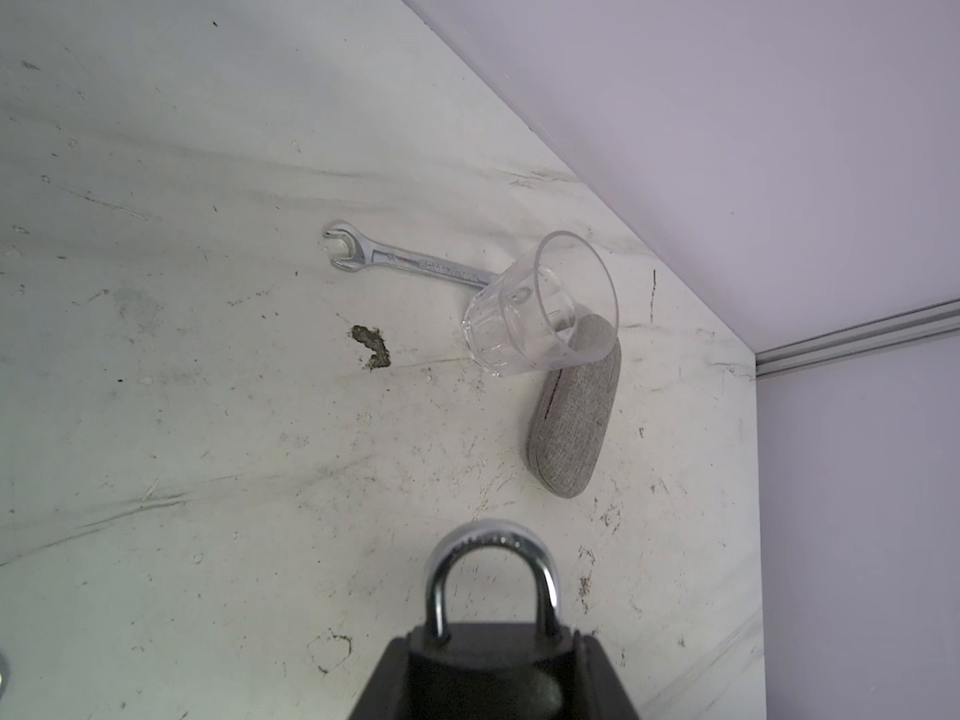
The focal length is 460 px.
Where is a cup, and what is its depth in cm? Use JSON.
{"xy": [504, 306], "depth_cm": 30.7}
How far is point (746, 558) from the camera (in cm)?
58.4
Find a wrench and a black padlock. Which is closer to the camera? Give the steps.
Wrench: pixel (367, 252), depth ≈ 30.8 cm
Black padlock: pixel (490, 671), depth ≈ 8.1 cm
Compare the depths: 8.1 < 30.8
Closer: black padlock
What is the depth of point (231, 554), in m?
0.232
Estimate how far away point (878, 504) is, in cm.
58.2
